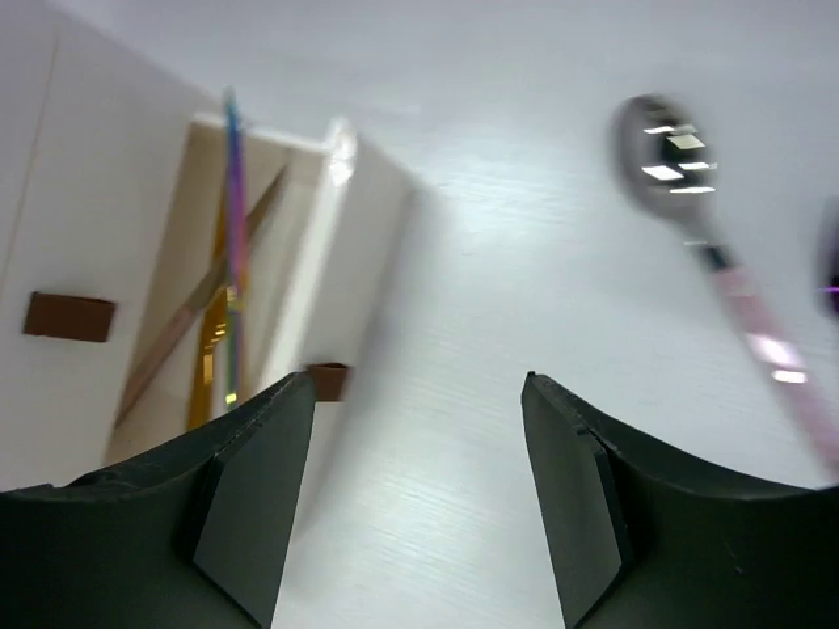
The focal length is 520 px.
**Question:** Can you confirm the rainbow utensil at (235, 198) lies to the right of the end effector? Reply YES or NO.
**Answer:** NO

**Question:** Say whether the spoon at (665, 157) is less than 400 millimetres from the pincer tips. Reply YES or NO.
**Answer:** YES

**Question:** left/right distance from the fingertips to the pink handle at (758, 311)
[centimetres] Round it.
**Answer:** For the fingers to line up with the pink handle at (758, 311), the hand should shift 17 centimetres to the right.

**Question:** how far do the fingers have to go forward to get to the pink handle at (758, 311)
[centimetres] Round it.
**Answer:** The fingertips would draw level with the pink handle at (758, 311) after a forward move of 9 centimetres.

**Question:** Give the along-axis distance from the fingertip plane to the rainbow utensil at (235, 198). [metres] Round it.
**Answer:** The approach-axis offset between the TCP and the rainbow utensil at (235, 198) is 0.15 metres.

